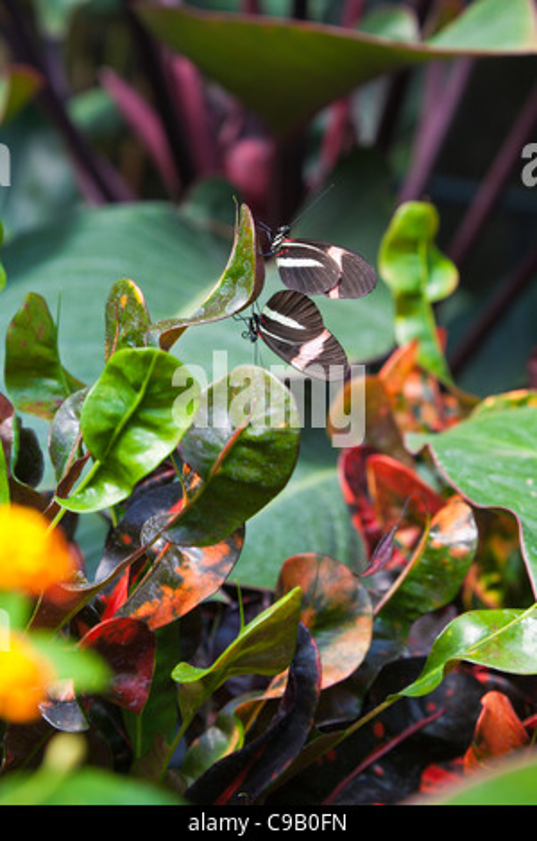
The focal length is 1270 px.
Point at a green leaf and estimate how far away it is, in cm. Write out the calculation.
Position in the image: (237, 455)
Edge pixels: (199, 544), (269, 374)
Apparent size = sqrt((269 - 199)^2 + (544 - 374)^2) = 184 px
Real size ≈ 5.3 cm
Distance = focal length * real size / apparent size = 1270 * 5.3 / 184 = 36.6 cm
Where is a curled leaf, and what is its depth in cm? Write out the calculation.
Position in the image: (226, 287)
Edge pixels: (167, 349), (256, 240)
Apparent size = sqrt((256 - 167)^2 + (349 - 240)^2) = 141 px
Real size ≈ 4.0 cm
Distance = focal length * real size / apparent size = 1270 * 4.0 / 141 = 36.0 cm
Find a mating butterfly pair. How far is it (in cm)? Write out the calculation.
Position in the image: (301, 312)
Edge pixels: (301, 371), (317, 242)
Apparent size = sqrt((317 - 301)^2 + (371 - 242)^2) = 130 px
Real size ≈ 4.0 cm
Distance = focal length * real size / apparent size = 1270 * 4.0 / 130 = 39.1 cm
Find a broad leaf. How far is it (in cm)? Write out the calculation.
Position in the image: (271, 741)
Edge pixels: (222, 804), (317, 655)
Apparent size = sqrt((317 - 222)^2 + (804 - 655)^2) = 177 px
Real size ≈ 5.8 cm
Distance = focal length * real size / apparent size = 1270 * 5.8 / 177 = 41.6 cm
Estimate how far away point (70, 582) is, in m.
0.39
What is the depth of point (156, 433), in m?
0.36
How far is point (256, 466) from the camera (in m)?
0.37
